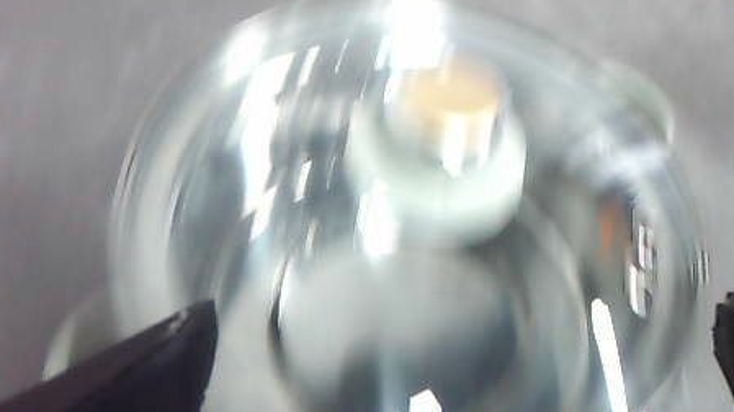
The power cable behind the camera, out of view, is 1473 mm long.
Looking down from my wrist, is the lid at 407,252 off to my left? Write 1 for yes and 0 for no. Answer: 1
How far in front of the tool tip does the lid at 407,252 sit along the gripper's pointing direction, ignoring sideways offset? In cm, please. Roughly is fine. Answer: ~28 cm
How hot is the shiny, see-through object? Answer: The photo can't show its temperature, so I can't tell.
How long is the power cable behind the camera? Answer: The power cable is 1473 mm long.
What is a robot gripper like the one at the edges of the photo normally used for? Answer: It is normally used for grasping and moving objects.
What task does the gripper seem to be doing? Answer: Handling shiny, see-through cookware
